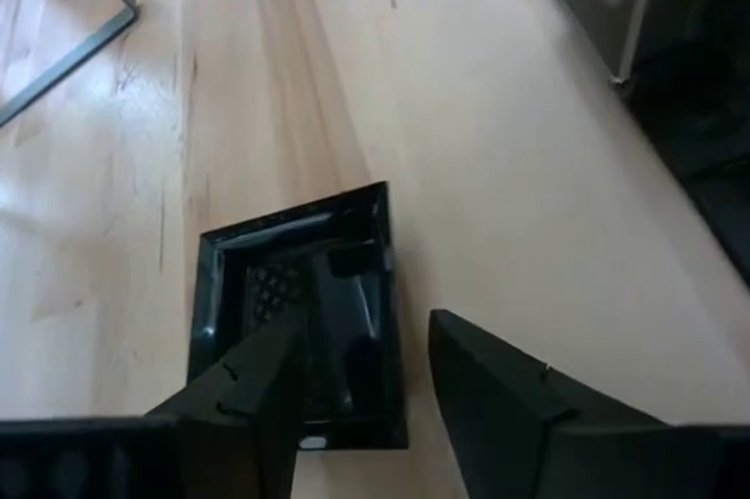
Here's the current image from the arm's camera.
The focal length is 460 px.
How big a vertical shift, in the gripper frame, aims the gripper at the square plate near (x=348, y=312)?
3 mm up
Please report the left/right offset of the square plate near (x=348, y=312) from the gripper.
6 mm left
